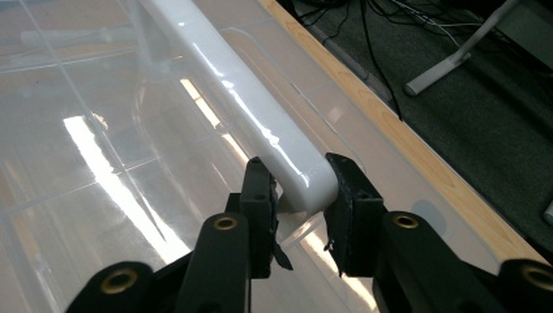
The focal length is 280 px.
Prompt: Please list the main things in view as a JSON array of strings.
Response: ["black gripper fingers", "glossy white bar", "clear plastic surface", "wooden edge", "dark floor", "cables"]

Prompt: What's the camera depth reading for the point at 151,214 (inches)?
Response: 11.7 in

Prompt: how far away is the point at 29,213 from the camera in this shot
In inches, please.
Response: 11.0 in

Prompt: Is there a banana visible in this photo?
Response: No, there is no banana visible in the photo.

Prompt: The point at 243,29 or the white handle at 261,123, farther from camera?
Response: the point at 243,29

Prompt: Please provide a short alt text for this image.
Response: Black gripper holding a glossy white bar

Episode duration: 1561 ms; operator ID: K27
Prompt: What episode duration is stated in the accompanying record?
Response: The stated episode duration is 1561 ms.

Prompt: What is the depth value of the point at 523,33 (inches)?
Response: 47.6 in

